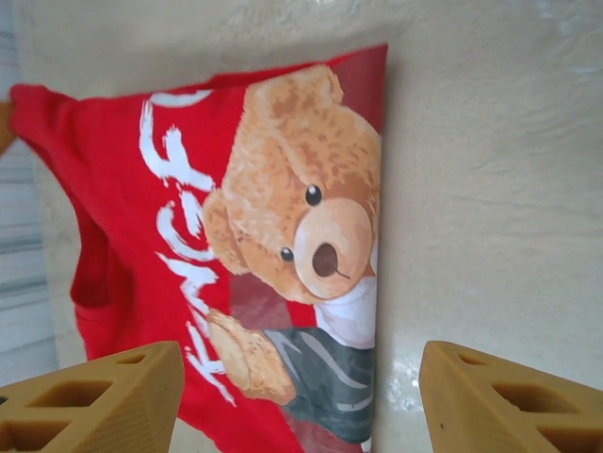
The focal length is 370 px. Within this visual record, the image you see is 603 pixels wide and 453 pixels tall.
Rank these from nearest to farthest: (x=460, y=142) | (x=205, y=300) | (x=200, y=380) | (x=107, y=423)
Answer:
(x=107, y=423)
(x=460, y=142)
(x=205, y=300)
(x=200, y=380)

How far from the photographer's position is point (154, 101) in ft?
0.75

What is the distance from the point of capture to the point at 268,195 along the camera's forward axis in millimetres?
195

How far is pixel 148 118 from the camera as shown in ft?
0.77

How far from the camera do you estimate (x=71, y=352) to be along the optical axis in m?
0.57

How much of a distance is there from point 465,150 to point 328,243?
0.07 m

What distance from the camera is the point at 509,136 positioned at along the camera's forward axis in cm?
15.0

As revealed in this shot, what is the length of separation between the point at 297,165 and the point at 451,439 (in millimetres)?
133

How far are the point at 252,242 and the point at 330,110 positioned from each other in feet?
0.27

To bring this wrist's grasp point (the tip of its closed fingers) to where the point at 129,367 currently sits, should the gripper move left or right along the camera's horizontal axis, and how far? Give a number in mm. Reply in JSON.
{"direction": "left", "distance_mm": 36}

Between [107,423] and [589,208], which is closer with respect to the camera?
[107,423]

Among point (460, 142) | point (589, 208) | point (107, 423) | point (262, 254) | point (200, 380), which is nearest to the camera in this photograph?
point (107, 423)

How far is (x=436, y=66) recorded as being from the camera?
166 mm

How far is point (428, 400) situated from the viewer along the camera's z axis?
8.9 centimetres

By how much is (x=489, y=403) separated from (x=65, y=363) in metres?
0.70

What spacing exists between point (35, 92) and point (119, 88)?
0.10 m

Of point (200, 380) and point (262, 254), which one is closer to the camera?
point (262, 254)

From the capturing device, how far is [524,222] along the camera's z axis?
0.15 metres

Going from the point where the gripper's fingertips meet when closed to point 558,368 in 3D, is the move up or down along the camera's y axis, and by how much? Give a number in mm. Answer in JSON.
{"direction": "down", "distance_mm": 24}

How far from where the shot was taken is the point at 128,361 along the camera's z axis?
79 millimetres

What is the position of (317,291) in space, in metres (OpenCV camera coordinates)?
(0.009, 0.035, 0.192)

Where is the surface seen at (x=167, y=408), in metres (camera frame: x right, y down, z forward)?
(-0.031, 0.043, 0.086)

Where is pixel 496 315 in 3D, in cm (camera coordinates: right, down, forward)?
(8.6, 4.0, 16.2)

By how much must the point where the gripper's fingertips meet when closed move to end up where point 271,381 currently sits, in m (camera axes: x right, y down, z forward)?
(-0.018, 0.063, 0.133)

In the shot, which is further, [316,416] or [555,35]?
[316,416]

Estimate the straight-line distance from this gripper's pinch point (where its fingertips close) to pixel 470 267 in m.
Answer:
0.11

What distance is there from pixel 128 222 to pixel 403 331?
206 mm
